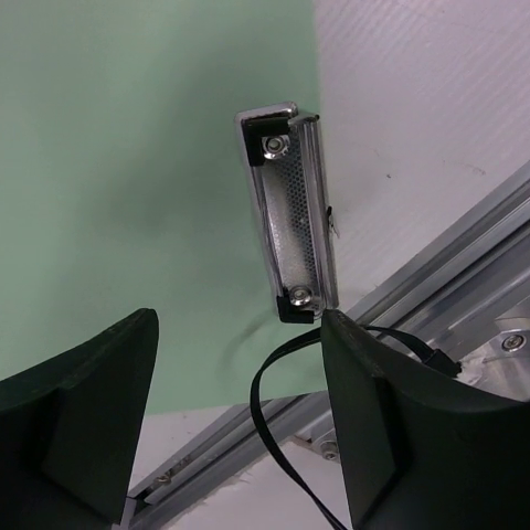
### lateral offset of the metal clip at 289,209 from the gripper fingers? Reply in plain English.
Probably 2 cm right.

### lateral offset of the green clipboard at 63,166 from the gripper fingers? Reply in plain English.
Probably 7 cm left.

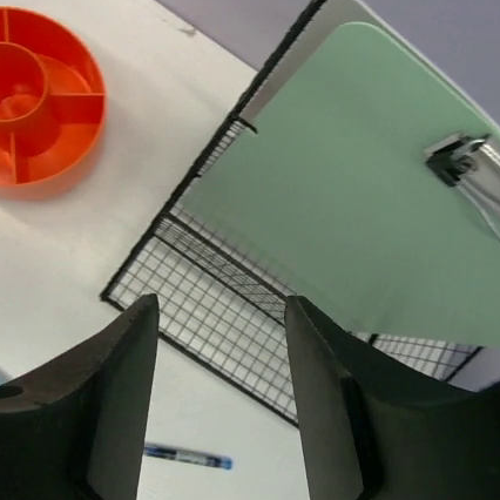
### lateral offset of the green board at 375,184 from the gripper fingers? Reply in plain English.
Probably 8 cm right.

